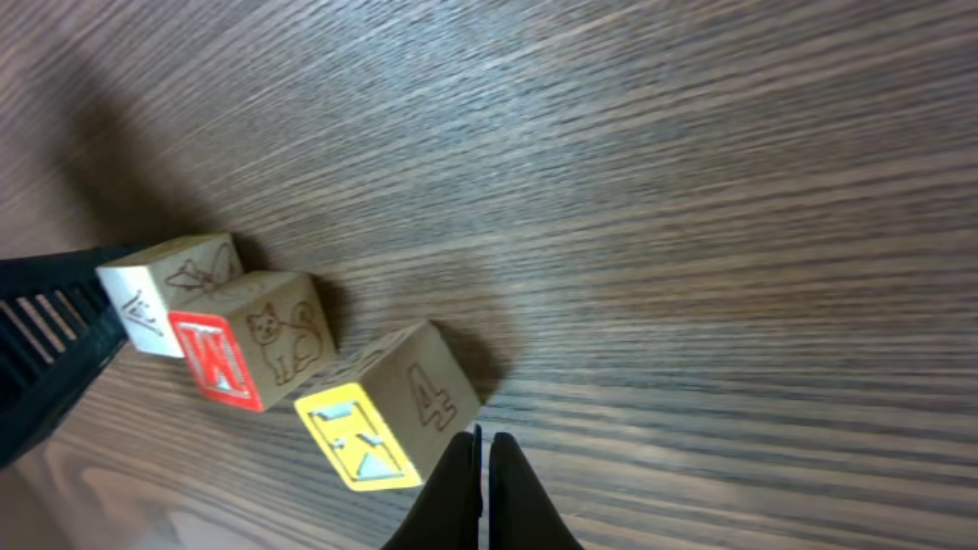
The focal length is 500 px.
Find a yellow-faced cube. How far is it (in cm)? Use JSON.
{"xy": [385, 413], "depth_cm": 11.1}
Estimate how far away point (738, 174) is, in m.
0.084
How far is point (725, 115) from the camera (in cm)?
8.2
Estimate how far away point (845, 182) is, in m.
0.078
